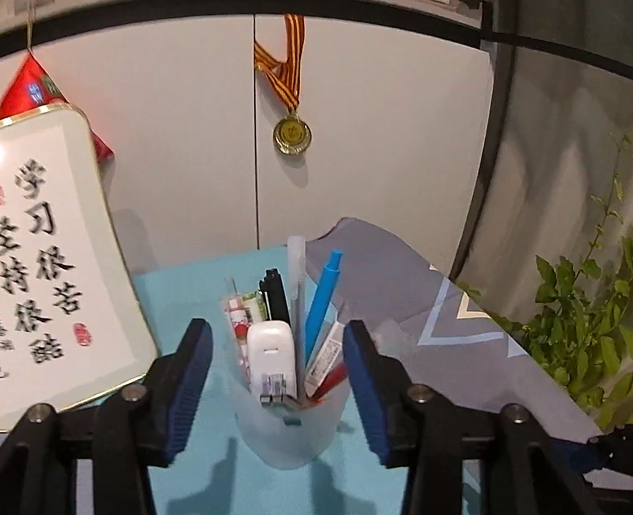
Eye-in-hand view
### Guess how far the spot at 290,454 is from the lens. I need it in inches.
7.6 inches

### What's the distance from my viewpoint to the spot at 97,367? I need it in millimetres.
225 millimetres

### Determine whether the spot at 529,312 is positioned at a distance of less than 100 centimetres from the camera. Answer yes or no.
yes

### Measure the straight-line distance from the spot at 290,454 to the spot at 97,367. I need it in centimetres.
17.1 centimetres

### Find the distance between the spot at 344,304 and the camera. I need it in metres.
0.363 metres

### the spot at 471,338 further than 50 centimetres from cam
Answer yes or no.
no

